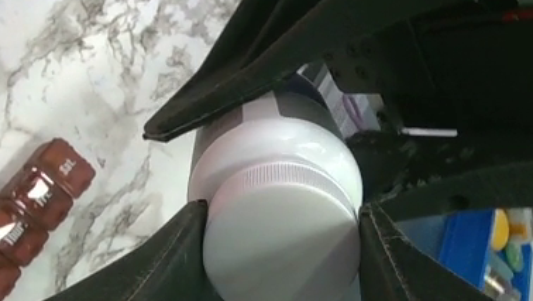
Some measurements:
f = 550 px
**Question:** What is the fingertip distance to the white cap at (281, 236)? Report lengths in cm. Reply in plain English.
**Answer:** Approximately 2.0 centimetres.

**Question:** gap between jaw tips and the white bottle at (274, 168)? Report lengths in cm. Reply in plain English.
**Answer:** 2.2 centimetres.

